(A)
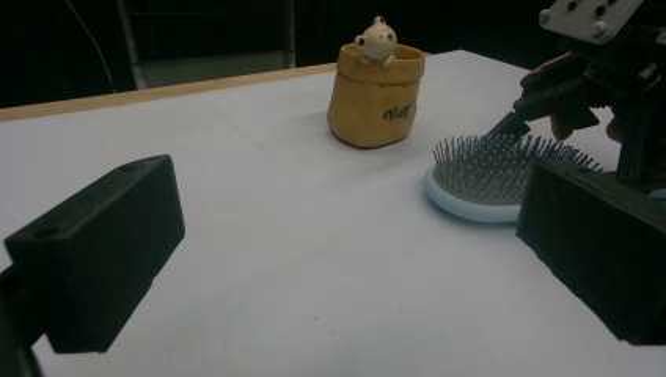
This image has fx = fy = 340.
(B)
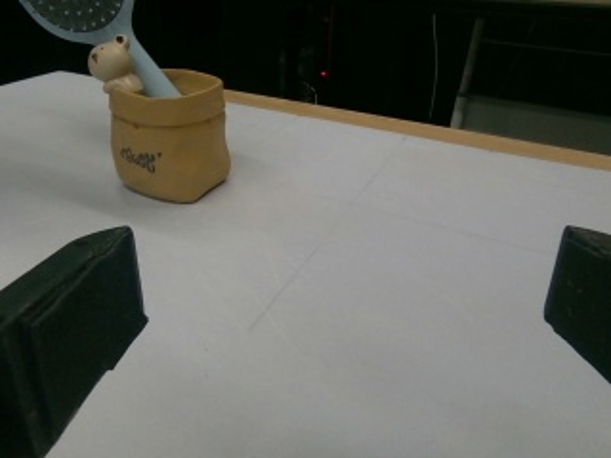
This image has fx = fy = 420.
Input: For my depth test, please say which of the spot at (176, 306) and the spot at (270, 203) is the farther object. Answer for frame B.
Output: spot at (270, 203)
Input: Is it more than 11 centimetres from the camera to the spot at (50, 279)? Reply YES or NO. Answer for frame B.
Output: NO.
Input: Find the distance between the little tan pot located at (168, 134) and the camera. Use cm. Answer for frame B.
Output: 26.8
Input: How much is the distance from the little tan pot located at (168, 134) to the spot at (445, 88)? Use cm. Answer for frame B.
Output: 153.5
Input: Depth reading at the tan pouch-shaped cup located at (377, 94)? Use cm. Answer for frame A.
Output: 28.1
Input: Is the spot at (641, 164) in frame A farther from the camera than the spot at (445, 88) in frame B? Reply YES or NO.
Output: NO.
